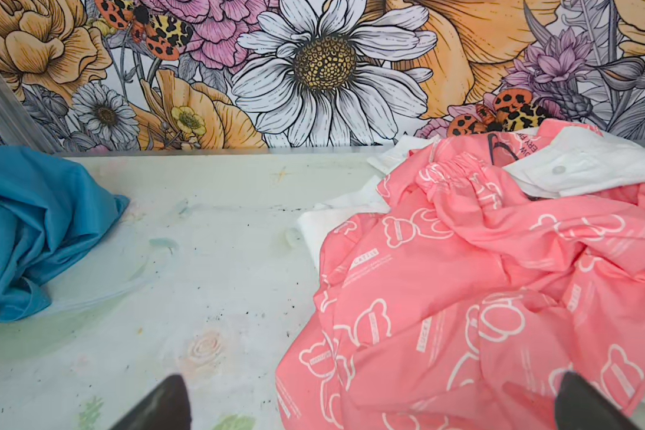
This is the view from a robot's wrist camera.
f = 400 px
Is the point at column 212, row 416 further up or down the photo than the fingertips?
In the photo, the point at column 212, row 416 appears further down.
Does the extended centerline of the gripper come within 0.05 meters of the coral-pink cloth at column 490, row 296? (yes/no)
no
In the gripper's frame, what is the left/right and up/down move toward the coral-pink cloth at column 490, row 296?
The gripper should go 0.080 meters to the right and 0.099 meters down.
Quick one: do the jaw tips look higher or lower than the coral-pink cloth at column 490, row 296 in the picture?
The jaw tips are lower in the picture.
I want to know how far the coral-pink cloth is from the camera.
0.260 meters, roughly.
